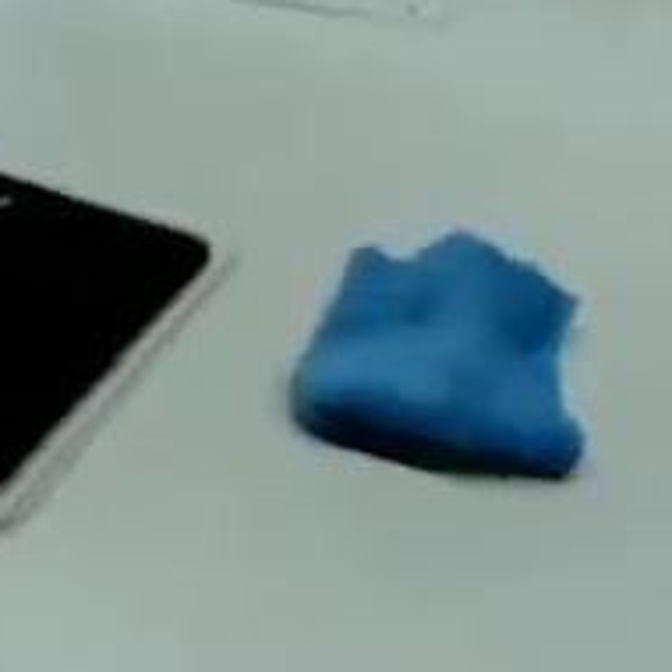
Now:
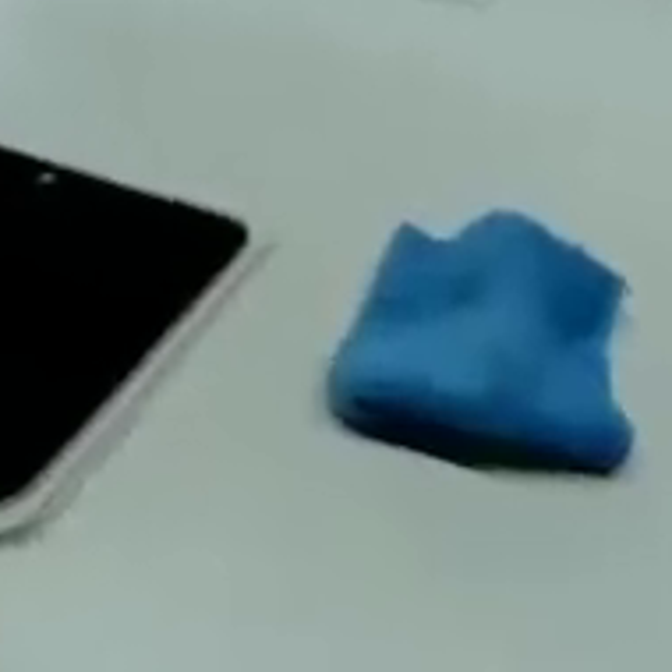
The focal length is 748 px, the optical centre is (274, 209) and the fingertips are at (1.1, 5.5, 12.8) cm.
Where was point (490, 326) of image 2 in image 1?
[446, 339]
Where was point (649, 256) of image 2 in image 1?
[601, 275]
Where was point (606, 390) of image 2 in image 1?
[557, 399]
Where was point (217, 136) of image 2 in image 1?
[183, 152]
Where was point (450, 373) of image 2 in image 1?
[411, 382]
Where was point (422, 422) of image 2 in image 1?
[383, 430]
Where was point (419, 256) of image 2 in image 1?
[376, 275]
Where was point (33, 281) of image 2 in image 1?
[1, 292]
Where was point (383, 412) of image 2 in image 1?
[345, 419]
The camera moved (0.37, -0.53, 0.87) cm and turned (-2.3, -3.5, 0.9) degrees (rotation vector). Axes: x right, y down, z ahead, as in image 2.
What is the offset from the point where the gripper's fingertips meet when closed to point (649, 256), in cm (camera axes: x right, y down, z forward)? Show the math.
Match in image 1: (601, 275)
Lens distortion: large, but it mostly cancels out here
With the camera's turn undone = (601, 275) rotated by (2.3, 3.5, -0.9) degrees = (657, 241)
Parallax in y = 241 - 256 = -15 px
Pixels from centre = 241 - 209 = 32 px
Depth = (focal length * move down - pixels from centre * move ahead) / parallax = (748 * (-0.53) - 32 * 0.87) / (-15) = (-396.44 - 27.84) / (-15) = -424.28 / (-15) = 28.3 cm
Right of the camera ~ 15.6 cm
Down from the camera ~ 2.0 cm
From the fingertips = (right, down, depth) - fingertips = (15.6, 2.0, 28.3) - (1.1, 5.5, 12.8) = (14.5, -3.5, 15.5) cm
Between the fingers? no
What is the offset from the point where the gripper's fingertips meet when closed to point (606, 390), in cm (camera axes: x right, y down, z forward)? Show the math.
Match in image 1: (557, 399)
Lens distortion: too large to triangulate
Depth ~ 21.4 cm
Right of the camera ~ 10.5 cm
Down from the camera ~ 5.7 cm
From the fingertips = (right, down, depth) - fingertips = (10.5, 5.7, 21.4) - (1.1, 5.5, 12.8) = (9.4, 0.2, 8.6) cm
Between the fingers? no
